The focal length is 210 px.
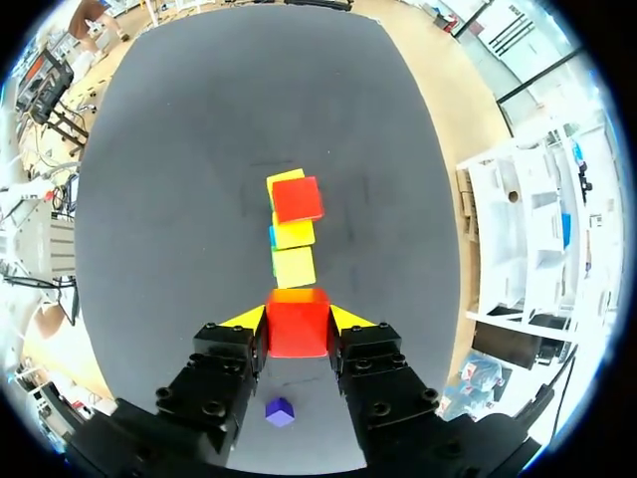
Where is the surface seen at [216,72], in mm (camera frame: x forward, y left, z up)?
(254, 151, 271)

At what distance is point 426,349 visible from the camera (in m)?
0.277

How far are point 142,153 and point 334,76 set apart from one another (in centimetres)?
33.6

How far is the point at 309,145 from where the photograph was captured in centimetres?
26.9

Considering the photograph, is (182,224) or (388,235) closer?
(182,224)

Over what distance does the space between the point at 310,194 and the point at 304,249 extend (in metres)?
0.047

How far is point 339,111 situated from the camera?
282 mm

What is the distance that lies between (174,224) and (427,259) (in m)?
0.364

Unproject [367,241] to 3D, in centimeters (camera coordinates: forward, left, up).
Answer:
(27.2, -8.2, -1.2)

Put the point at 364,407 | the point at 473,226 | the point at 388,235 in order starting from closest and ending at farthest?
1. the point at 364,407
2. the point at 388,235
3. the point at 473,226

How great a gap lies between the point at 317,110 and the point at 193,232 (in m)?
0.244

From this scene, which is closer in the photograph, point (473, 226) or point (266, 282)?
point (266, 282)

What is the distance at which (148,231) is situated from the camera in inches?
8.83

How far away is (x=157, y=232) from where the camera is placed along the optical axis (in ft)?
0.744

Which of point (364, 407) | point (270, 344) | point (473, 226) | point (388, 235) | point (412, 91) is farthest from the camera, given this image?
point (473, 226)

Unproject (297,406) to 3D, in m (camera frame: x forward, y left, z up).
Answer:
(0.236, 0.013, -0.262)

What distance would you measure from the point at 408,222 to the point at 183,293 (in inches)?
12.80

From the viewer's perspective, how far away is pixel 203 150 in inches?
9.63

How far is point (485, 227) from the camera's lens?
102.4 centimetres

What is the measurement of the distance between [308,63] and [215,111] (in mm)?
184

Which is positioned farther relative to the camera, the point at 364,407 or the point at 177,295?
the point at 177,295

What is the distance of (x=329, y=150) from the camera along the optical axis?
27.4cm

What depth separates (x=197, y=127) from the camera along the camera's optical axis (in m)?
0.245
